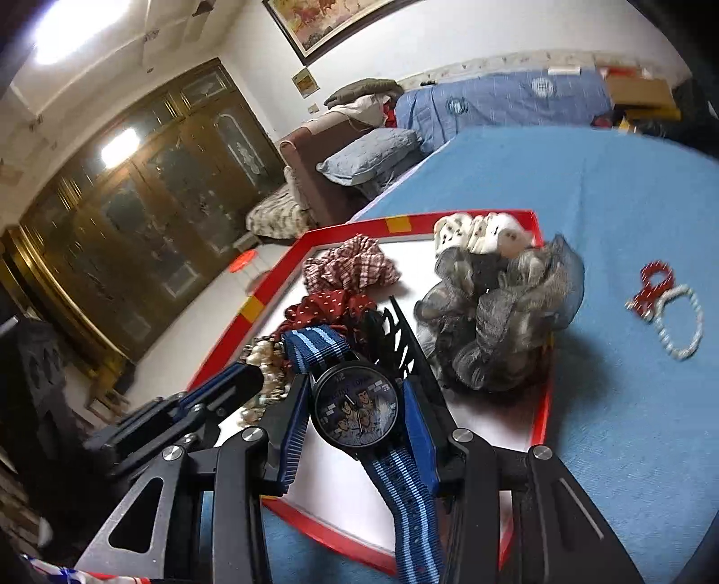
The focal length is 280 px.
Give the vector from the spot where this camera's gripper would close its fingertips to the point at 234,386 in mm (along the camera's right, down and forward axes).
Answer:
(-66, 5, 7)

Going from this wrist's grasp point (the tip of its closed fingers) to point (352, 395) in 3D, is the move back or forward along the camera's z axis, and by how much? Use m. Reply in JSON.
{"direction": "back", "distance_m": 0.020}

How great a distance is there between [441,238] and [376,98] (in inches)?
78.73

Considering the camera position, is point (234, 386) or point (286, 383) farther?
point (286, 383)

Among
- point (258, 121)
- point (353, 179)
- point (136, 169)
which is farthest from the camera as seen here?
point (258, 121)

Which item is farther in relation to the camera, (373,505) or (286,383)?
(286,383)

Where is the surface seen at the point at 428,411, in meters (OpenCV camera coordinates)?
(0.025, 0.035, 0.088)

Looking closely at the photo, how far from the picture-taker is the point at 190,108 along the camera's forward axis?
2.268 meters

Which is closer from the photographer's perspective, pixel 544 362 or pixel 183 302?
pixel 544 362

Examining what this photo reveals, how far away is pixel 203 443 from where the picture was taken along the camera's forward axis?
0.310ft

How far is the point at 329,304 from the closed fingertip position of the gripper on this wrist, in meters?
0.076

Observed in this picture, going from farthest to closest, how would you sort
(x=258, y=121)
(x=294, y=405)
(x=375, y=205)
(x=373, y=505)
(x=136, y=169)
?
(x=258, y=121) → (x=136, y=169) → (x=375, y=205) → (x=373, y=505) → (x=294, y=405)

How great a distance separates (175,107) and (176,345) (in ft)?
9.471

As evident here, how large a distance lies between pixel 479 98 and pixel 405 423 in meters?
1.734

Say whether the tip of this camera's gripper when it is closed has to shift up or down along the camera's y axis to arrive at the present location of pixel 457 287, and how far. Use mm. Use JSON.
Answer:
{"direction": "up", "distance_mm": 49}

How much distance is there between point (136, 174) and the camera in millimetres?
2147

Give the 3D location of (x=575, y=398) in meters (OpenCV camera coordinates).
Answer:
(0.120, 0.048, 0.108)

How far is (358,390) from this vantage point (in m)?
0.109

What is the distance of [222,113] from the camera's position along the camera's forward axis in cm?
255.9

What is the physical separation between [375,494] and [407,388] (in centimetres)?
7.0

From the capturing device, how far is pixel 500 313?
95 mm

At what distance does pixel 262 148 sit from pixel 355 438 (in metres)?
3.899

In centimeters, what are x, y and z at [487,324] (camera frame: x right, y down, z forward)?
(5.1, 0.6, 9.8)

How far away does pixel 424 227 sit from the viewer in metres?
0.248

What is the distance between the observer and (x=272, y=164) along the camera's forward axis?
127.60 inches

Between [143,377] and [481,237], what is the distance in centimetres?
337.7

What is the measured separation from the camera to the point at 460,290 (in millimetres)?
137
